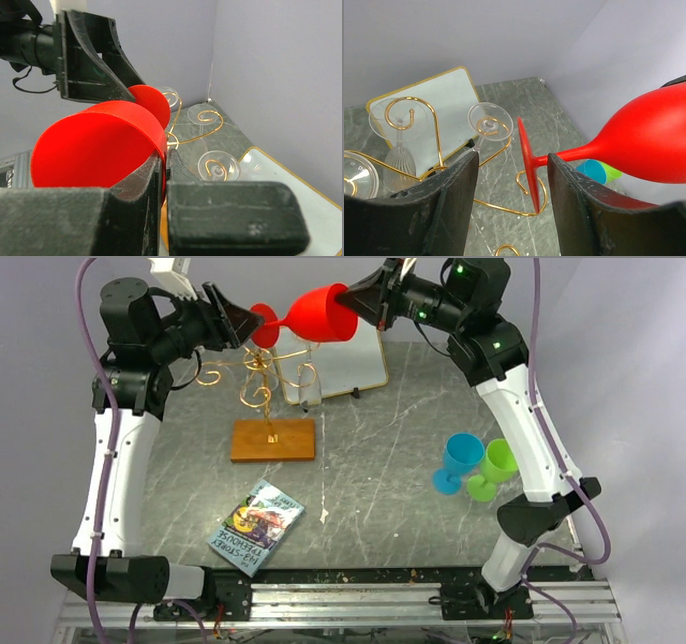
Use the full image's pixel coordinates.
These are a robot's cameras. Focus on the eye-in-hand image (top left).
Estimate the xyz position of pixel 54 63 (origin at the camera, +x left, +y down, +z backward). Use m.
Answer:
(0.140, -0.073, -0.242)

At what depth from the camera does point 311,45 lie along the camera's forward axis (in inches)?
18.19

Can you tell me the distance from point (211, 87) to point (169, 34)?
1.080 ft

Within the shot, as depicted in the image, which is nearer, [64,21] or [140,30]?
[64,21]

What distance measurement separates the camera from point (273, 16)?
0.525 meters

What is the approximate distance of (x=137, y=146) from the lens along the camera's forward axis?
18.8 centimetres

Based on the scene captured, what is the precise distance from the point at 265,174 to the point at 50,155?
548 millimetres

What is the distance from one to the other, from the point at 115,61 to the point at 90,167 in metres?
0.180

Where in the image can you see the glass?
[218,166]

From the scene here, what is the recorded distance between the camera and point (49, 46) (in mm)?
237

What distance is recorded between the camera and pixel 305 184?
20.50 inches

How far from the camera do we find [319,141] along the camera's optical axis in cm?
52.2

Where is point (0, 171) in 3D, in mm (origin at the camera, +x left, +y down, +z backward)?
(611, 158, -726)

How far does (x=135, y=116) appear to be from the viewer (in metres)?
0.134

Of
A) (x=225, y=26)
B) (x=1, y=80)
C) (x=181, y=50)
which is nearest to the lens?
(x=1, y=80)

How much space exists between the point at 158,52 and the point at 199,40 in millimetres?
162

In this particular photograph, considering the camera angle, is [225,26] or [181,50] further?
[181,50]

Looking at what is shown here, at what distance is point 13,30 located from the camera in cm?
24.0
